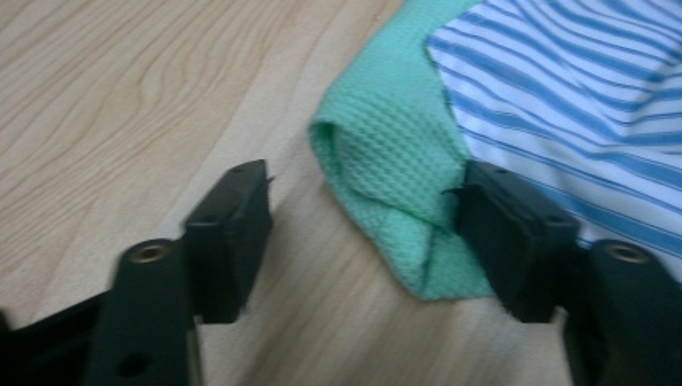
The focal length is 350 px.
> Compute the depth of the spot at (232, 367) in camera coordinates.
9 centimeters
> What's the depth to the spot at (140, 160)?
12 centimeters
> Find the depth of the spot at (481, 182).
9 centimeters
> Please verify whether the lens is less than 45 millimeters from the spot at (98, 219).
no
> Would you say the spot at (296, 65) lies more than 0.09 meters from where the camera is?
yes
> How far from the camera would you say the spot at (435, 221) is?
9 centimeters
